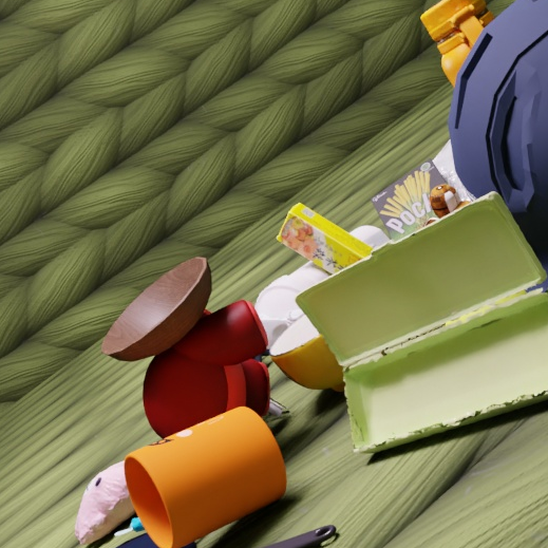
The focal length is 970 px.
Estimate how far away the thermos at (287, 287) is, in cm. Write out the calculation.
Edges: (265, 332), (379, 228)
Actual span across the line of sight ~ 17.4 cm
Span in the image = sqrt((379 - 265)**2 + (332 - 228)**2) = 154 px
Distance from the camera = focal length * actual span / span in the image = 970 * 17.4 / 154 = 109.6 cm
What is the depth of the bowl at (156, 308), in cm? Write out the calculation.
Edges: (206, 259), (109, 356)
Actual span across the line of sight ~ 11.7 cm
Span in the image = sqrt((206 - 109)**2 + (356 - 259)**2) = 137 px
Distance from the camera = focal length * actual span / span in the image = 970 * 11.7 / 137 = 82.8 cm
